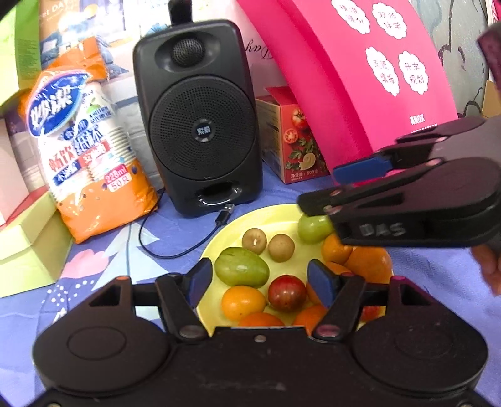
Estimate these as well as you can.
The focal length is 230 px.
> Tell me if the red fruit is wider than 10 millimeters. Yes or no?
yes
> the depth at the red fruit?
about 172 millimeters
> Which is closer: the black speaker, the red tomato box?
the black speaker
